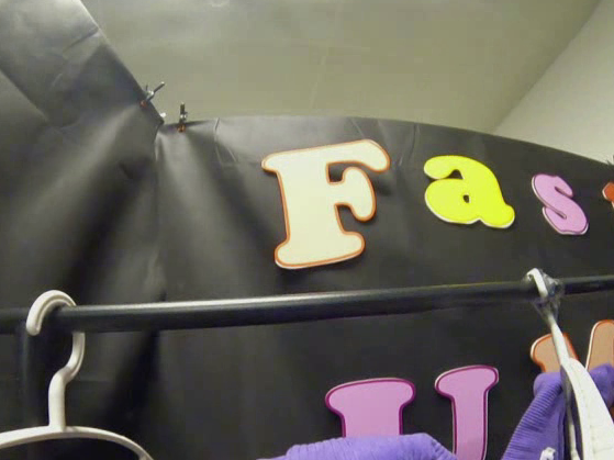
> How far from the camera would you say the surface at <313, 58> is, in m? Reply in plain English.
Approximately 1.818 metres.
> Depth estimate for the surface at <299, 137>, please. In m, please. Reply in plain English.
0.878 metres from the camera.
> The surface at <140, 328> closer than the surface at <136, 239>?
yes
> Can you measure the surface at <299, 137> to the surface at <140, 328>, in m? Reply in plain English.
It's about 0.785 metres.
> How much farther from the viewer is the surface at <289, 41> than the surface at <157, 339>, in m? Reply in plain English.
by 1.204 metres
